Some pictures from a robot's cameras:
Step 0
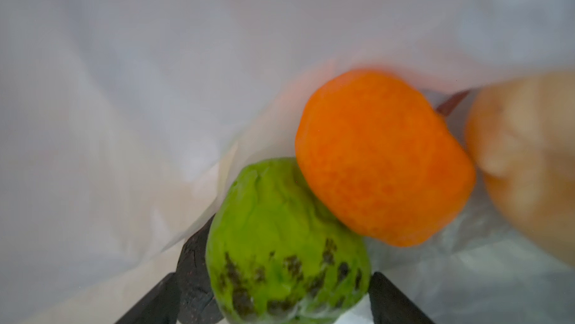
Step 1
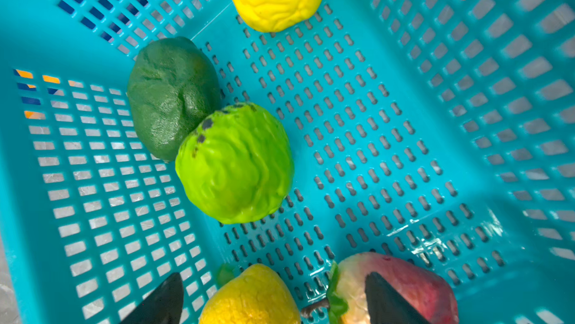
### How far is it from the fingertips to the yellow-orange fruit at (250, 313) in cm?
3.7 cm

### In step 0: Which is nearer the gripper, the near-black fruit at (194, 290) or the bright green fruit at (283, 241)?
the bright green fruit

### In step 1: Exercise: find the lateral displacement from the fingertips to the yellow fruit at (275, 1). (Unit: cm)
left 0.1 cm

